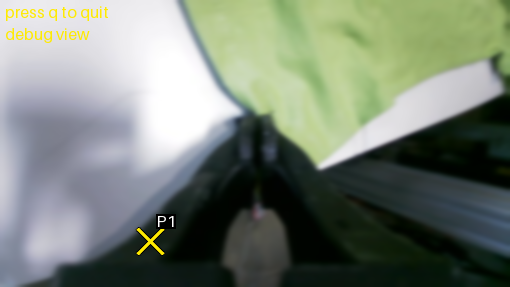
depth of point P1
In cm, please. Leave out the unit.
5.4

